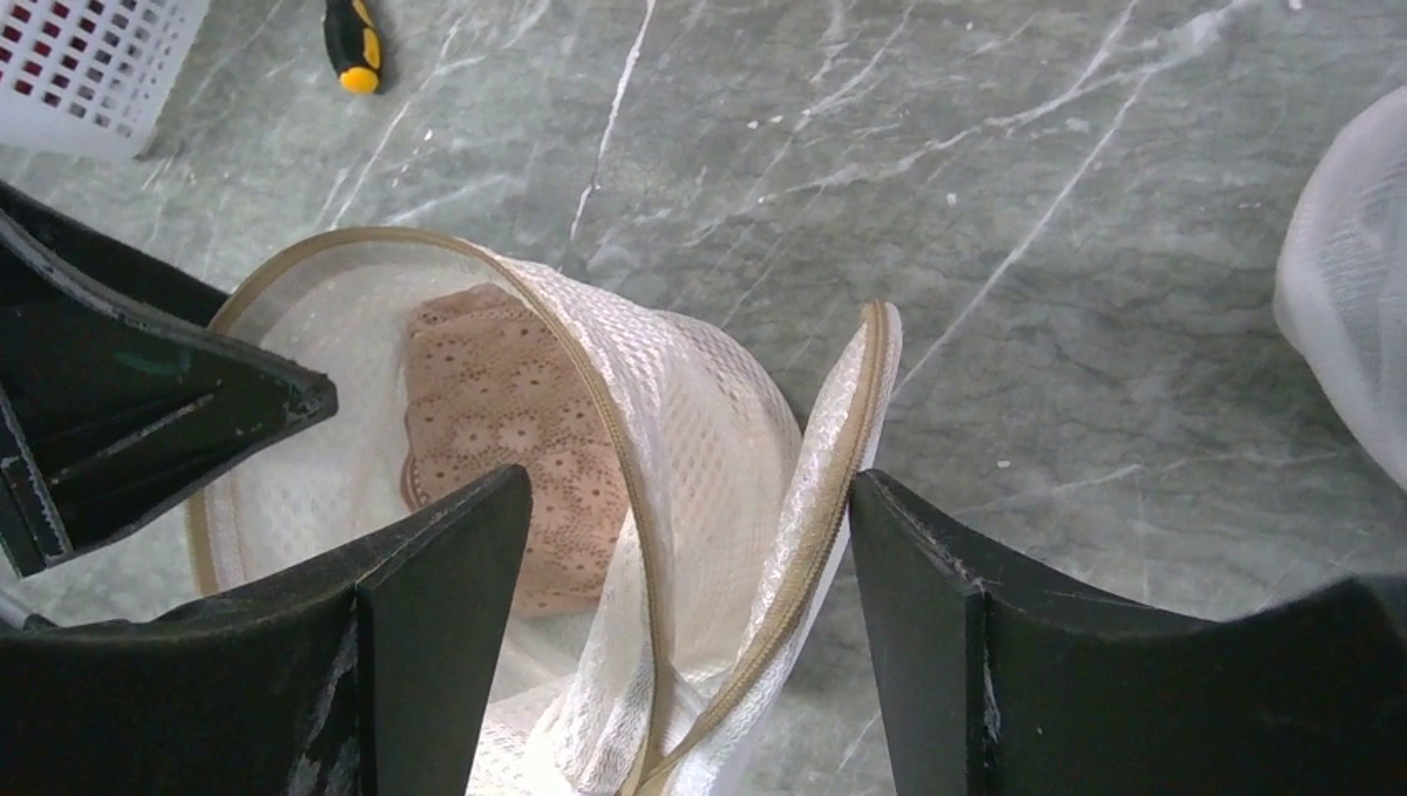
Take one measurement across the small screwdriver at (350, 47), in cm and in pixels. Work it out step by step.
True span ≈ 2.7 cm
Edges: (326, 47), (382, 47)
Span in the image = 382 − 326 = 56 px
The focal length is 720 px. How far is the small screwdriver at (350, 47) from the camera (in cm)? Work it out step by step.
Distance = focal length × true span / span in the image = 720 × 2.7 / 56 = 34.7 cm
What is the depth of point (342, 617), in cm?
7.8
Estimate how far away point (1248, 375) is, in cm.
25.4
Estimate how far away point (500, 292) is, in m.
0.24
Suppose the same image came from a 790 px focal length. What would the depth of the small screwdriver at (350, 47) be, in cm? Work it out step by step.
Distance = focal length × true span / span in the image = 790 × 2.7 / 56 = 38.1 cm
